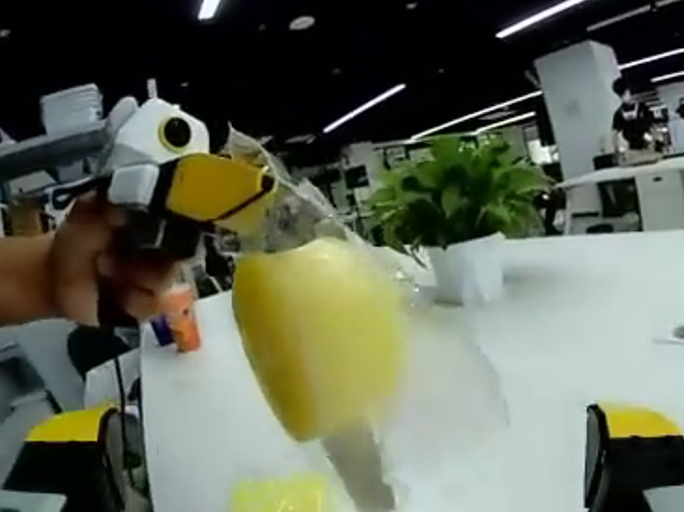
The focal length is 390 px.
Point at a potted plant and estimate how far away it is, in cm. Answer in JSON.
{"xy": [456, 200], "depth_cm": 68.6}
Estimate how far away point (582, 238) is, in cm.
105.3
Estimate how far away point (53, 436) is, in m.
0.070
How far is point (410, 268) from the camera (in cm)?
128.1
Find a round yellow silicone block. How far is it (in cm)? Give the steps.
Position in the image: (320, 312)
Endpoints: (304, 246), (347, 428)
Apparent size = sqrt((347 - 304)^2 + (428 - 246)^2) = 187 px
Physical size ≈ 6.6 cm
Depth = focal length * physical size / apparent size = 390 * 6.6 / 187 = 13.8 cm
